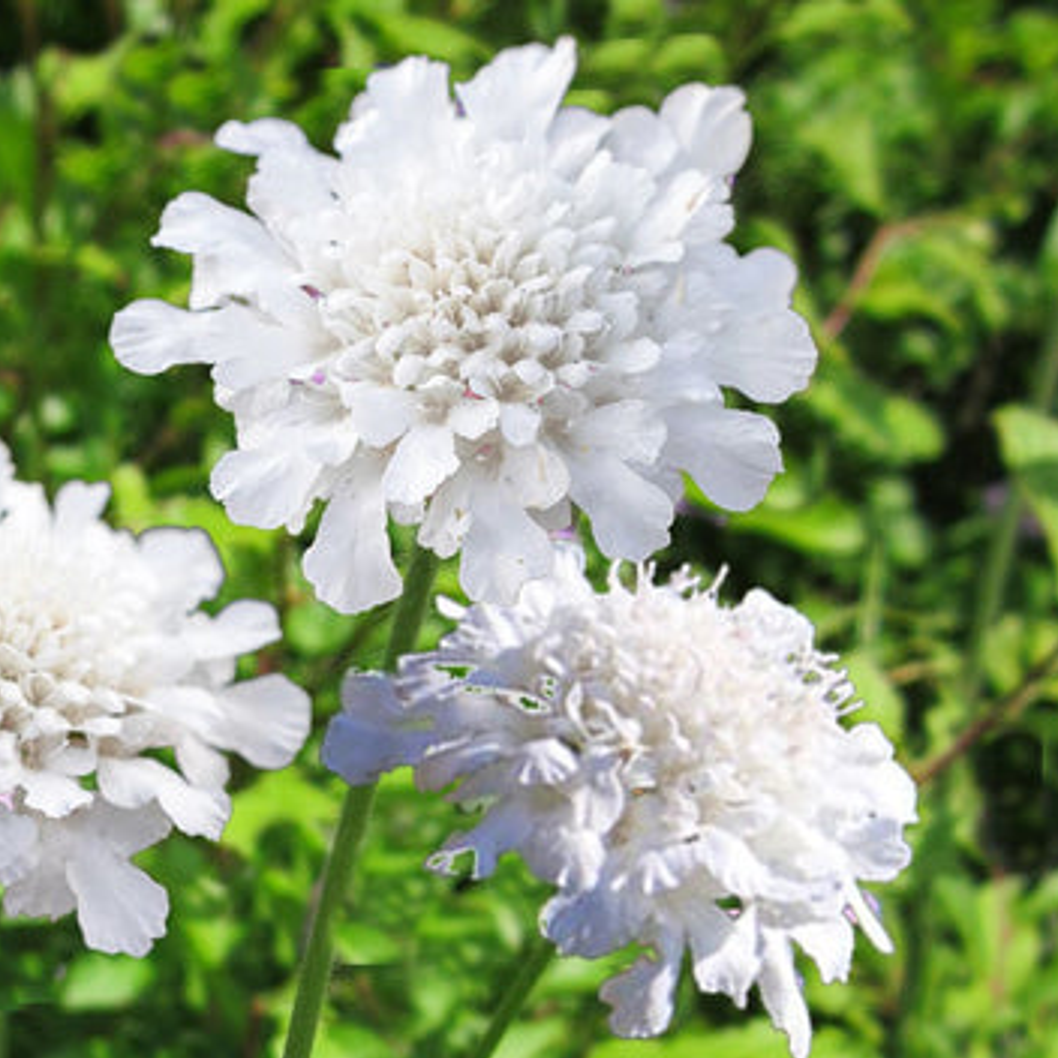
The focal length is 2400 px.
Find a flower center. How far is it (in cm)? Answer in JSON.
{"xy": [476, 296], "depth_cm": 20.2}
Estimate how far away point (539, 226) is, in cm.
20.3
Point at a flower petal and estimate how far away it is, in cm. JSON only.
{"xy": [115, 900], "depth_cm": 20.6}
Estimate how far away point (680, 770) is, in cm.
20.1
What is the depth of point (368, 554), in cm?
19.4
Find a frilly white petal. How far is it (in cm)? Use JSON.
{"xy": [353, 545], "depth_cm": 19.4}
